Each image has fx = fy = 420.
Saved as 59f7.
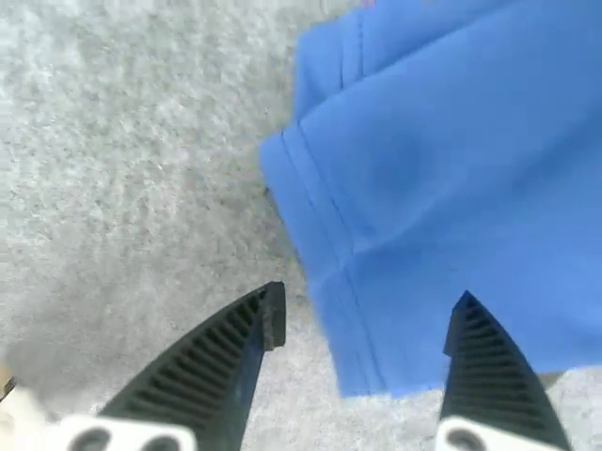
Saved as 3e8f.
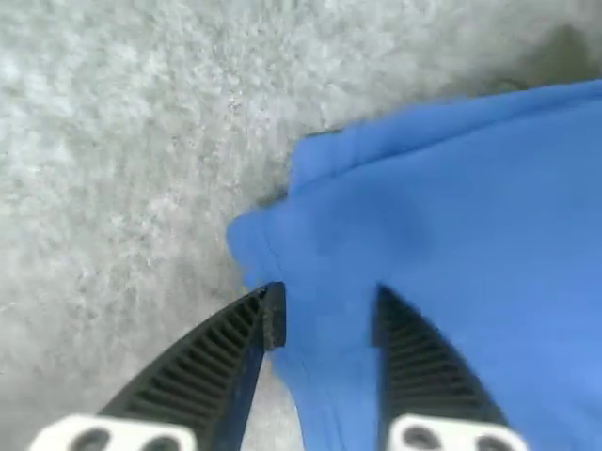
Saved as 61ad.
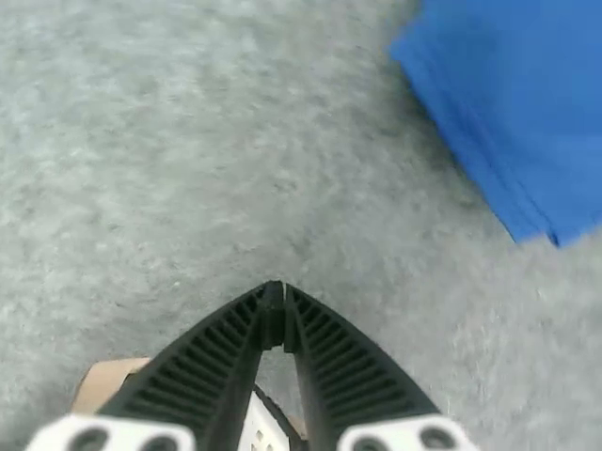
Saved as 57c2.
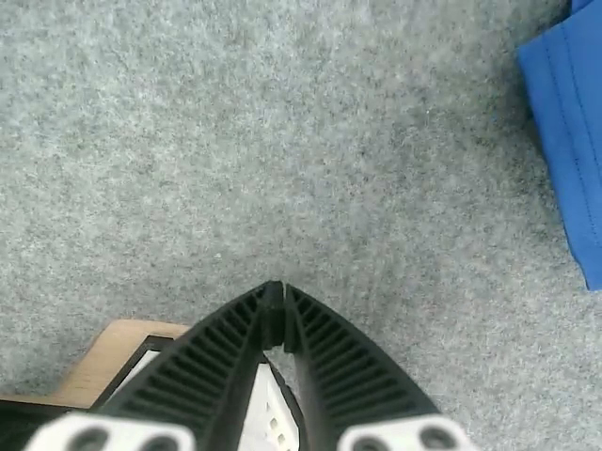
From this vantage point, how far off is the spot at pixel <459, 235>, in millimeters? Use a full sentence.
The distance from the camera to the spot at pixel <459, 235> is 212 mm.
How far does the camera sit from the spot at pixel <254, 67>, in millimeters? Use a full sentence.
Relative to the camera, the spot at pixel <254, 67> sits at a depth of 187 mm.
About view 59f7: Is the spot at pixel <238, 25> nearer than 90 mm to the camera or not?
No.
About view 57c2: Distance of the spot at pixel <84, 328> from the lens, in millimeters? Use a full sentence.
The camera's distance to the spot at pixel <84, 328> comes out to 218 mm.
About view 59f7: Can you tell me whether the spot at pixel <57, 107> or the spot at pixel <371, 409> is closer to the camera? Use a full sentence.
Checking the spot at pixel <57, 107> against the spot at pixel <371, 409>, the one with less depth is the spot at pixel <57, 107>.
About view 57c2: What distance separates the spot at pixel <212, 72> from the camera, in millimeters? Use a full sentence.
The distance between the lens and the spot at pixel <212, 72> is 186 mm.
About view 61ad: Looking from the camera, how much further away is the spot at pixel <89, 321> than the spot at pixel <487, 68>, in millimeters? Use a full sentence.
Depth-wise, the spot at pixel <89, 321> exceeds the spot at pixel <487, 68> by 34 mm.
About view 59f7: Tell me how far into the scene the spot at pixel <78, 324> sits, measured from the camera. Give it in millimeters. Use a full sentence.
The camera sees the spot at pixel <78, 324> at a depth of 216 mm.
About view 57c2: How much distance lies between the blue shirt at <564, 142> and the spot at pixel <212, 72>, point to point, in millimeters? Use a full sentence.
The 3D distance between the blue shirt at <564, 142> and the spot at pixel <212, 72> comes to 154 mm.
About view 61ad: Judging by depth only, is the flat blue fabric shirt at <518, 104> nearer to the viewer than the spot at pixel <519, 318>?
Yes.
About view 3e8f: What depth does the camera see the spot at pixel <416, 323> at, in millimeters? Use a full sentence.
The spot at pixel <416, 323> has a depth from the camera of 113 mm.
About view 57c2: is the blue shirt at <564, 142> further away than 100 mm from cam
Yes.
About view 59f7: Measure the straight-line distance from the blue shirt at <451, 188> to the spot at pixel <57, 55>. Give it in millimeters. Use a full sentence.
Measured in 3D, the distance from the blue shirt at <451, 188> to the spot at pixel <57, 55> is 167 mm.
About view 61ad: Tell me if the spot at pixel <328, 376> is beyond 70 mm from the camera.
Yes.
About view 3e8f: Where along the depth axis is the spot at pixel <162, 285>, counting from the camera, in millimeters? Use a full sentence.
Along the camera's viewing axis, the spot at pixel <162, 285> is 185 mm out.
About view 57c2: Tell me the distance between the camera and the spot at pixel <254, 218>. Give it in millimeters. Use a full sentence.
The distance between the lens and the spot at pixel <254, 218> is 206 mm.
